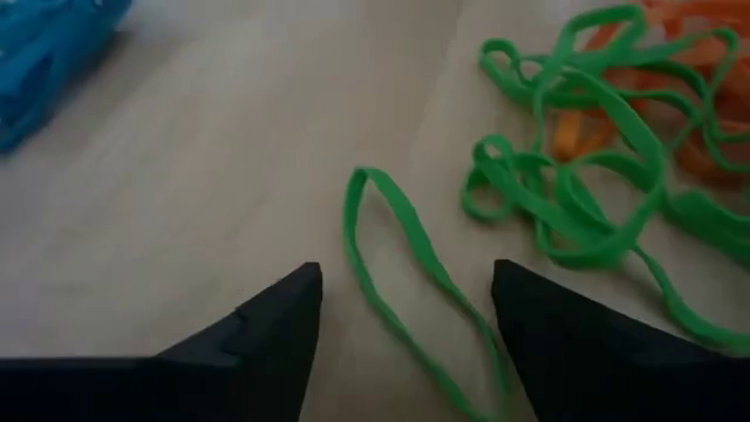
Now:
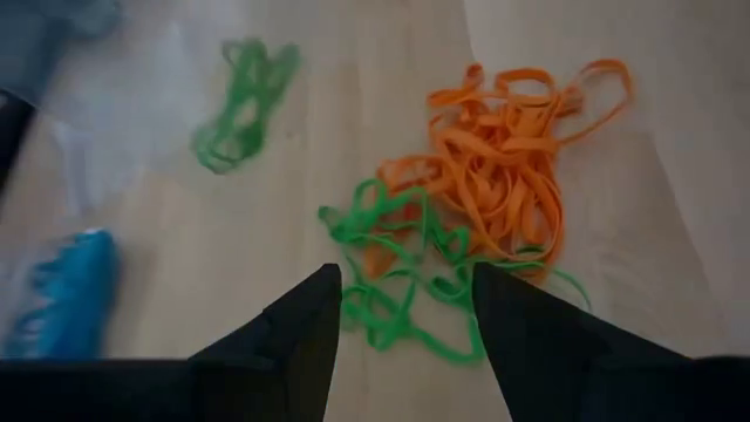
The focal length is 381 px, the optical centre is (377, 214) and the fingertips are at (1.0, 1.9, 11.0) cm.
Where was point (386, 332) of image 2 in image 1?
[584, 249]
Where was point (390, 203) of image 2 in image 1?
[634, 52]
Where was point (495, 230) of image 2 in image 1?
out of view
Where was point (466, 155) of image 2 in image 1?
out of view
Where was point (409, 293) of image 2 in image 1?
[645, 208]
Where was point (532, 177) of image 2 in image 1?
out of view
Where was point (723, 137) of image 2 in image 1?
out of view
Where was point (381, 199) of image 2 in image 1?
[622, 40]
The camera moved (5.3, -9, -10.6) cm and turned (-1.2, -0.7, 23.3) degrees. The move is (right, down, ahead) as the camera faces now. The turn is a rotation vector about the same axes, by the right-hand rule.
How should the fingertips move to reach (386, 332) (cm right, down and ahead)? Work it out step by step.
Same point in image 1: (584, 249)
Lens distortion: small
With the camera's turn undone = (584, 249) rotated by (1.2, 0.7, -23.3) degrees = (585, 155)
Parallax in x = 585 − 386 = 199 px
Pixels from centre = 585 − 377 = 208 px
Depth = (focal length × move right − pixels from centre × move ahead) / parallax = (381 × 5.3 − 208 × (-10.6)) / 199 = (2019.3 − (-2204.8)) / 199 = 4224.1 / 199 = 21.2 cm
Right of the camera = (x − centre x) × depth / focal length = (386 − 377) × 21.2 / 381 = 0.5 cm
Down from the camera = (y − centre y) × depth / focal length = (332 − 214) × 21.2 / 381 = 6.6 cm
From the fingertips = (right, down, depth) − fingertips = (0.5, 6.6, 21.2) − (1.0, 1.9, 11.0) = (-0.5, 4.7, 10.2) cm
Between the fingers? no
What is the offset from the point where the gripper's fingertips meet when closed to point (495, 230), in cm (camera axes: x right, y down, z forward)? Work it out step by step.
Same point in image 1: out of view, so can't triangulate
Estimated depth ≈ 20.4 cm
Right of the camera = (x − centre x) × depth / focal length = (495 − 377) × 20.4 / 381 = 6.3 cm
Down from the camera = (y − centre y) × depth / focal length = (230 − 214) × 20.4 / 381 = 0.9 cm
From the fingertips = (right, down, depth) − fingertips = (6.3, 0.9, 20.4) − (1.0, 1.9, 11.0) = (5.3, -1.0, 9.4) cm
Between the fingers? no
